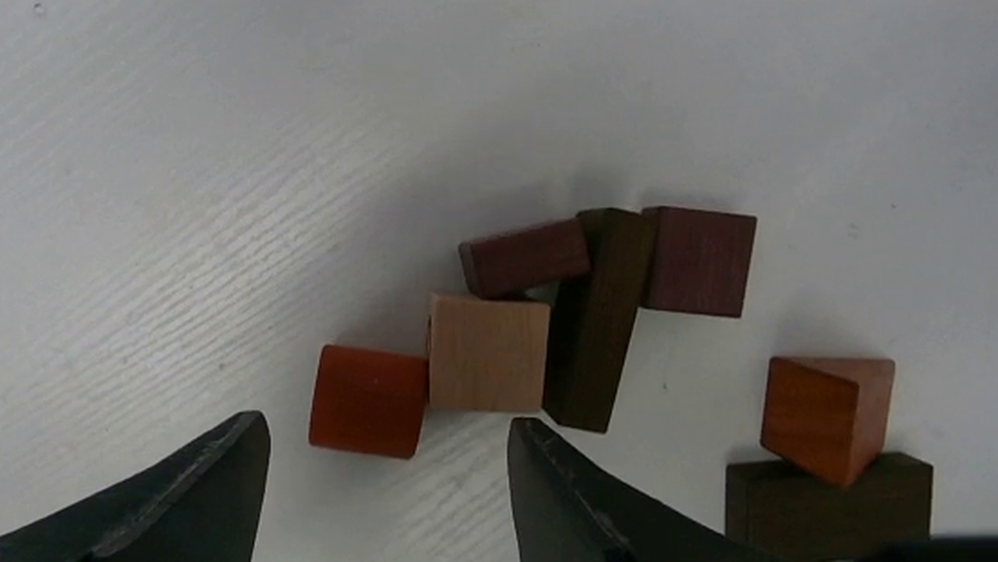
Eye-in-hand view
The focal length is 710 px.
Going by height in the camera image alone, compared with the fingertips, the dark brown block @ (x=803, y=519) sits lower.
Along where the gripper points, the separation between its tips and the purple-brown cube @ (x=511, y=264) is 5 centimeters.
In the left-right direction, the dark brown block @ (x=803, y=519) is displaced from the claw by 12 centimeters right.
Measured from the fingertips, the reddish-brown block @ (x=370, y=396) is 4 centimeters away.
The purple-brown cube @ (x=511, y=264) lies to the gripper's right.
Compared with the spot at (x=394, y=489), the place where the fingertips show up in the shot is higher.
